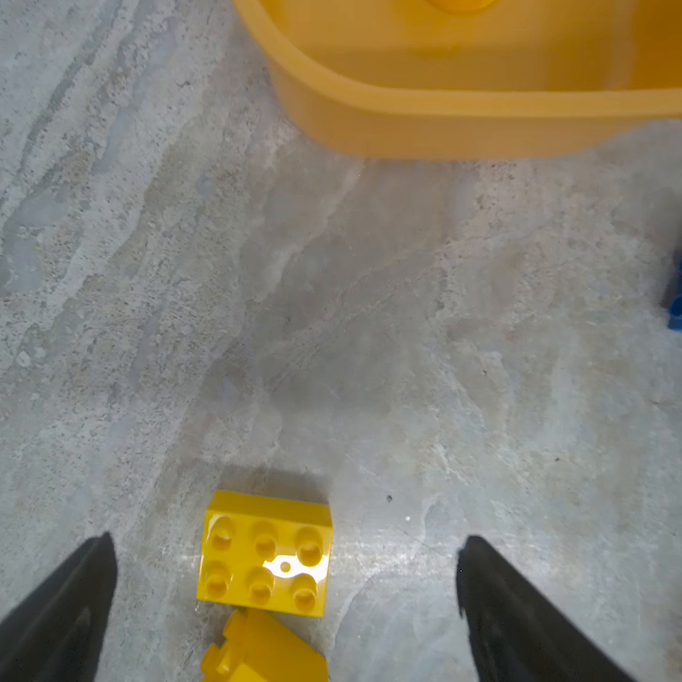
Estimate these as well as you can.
Q: Hit the yellow tub at (625, 33) sideways toward the nearest side edge of the frame. Which way is that, right or left?
[A] left [B] right
A: [B]
Q: If this photo were cropped to just its right half, would most of the yellow tub at (625, 33) survive the crop?
[A] no [B] yes
A: [B]
